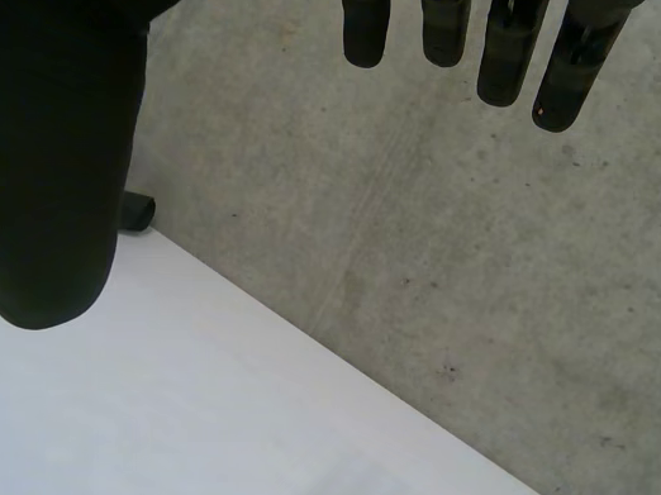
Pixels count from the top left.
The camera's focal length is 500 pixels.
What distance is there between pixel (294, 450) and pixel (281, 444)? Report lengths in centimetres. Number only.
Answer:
1.4
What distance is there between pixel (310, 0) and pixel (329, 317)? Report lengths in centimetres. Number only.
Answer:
48.7
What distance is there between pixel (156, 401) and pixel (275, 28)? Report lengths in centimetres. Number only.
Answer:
59.2
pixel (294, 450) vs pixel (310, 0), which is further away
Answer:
pixel (310, 0)
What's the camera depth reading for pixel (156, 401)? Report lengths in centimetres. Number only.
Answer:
47.1
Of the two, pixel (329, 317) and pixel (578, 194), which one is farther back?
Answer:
pixel (329, 317)
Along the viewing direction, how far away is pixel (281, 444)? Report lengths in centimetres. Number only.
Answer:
49.3
